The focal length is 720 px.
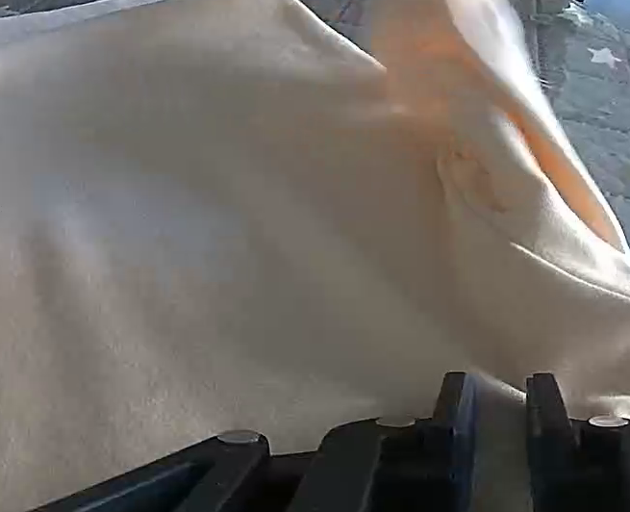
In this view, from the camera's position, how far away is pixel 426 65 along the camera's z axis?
8.73 inches

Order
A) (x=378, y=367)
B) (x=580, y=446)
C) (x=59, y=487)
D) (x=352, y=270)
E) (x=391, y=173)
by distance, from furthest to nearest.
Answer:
(x=391, y=173)
(x=352, y=270)
(x=378, y=367)
(x=59, y=487)
(x=580, y=446)

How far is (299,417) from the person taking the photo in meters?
0.16

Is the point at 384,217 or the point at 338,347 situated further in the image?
the point at 384,217

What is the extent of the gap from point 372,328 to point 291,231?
0.04 metres

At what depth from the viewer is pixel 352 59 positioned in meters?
0.28

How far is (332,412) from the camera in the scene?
0.535 ft

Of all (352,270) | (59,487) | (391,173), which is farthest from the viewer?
(391,173)

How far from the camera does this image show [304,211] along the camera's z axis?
0.708 feet

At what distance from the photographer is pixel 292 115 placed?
247 mm

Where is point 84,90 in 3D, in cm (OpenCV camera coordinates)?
(-9.0, -6.0, 25.7)

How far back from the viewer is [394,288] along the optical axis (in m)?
0.19

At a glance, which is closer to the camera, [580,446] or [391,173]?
[580,446]

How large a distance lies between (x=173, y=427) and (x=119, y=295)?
0.145ft

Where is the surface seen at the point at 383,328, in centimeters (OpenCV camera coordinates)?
(1.7, 1.9, 18.3)

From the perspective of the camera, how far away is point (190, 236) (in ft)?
0.68

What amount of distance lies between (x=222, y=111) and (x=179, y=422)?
0.13 m

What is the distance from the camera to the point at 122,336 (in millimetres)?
176

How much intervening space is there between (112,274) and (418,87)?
0.11 meters

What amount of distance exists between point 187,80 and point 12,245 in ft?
0.33

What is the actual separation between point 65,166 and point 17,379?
86mm

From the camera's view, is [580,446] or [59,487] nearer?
[580,446]

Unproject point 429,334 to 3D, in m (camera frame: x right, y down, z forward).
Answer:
(0.029, 0.020, 0.181)
